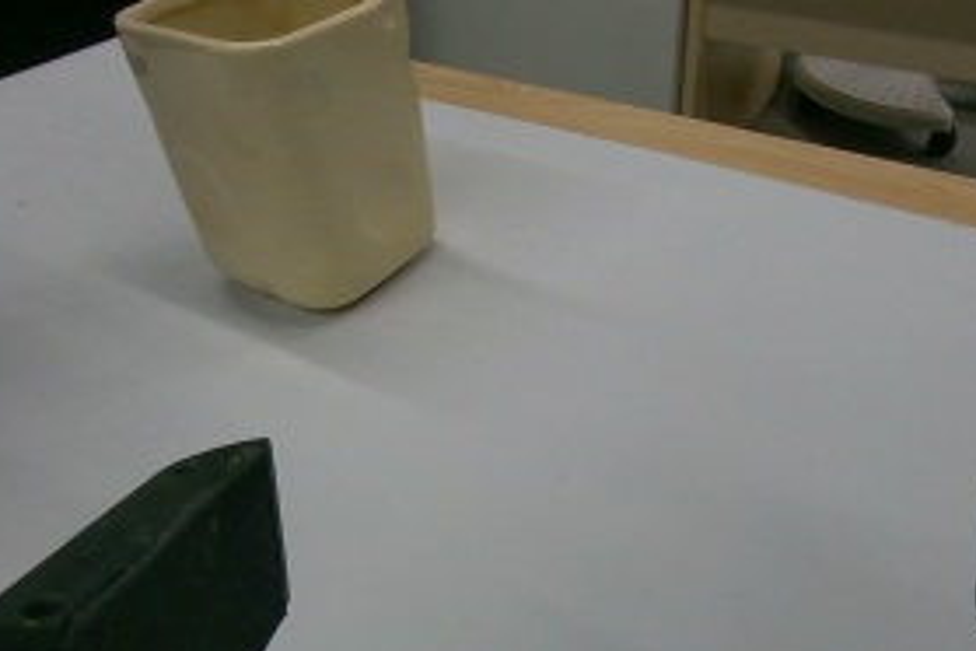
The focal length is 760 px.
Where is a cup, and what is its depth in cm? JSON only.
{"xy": [288, 148], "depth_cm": 26.0}
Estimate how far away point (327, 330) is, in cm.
30.9
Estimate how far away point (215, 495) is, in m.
0.079
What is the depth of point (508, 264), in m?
0.341
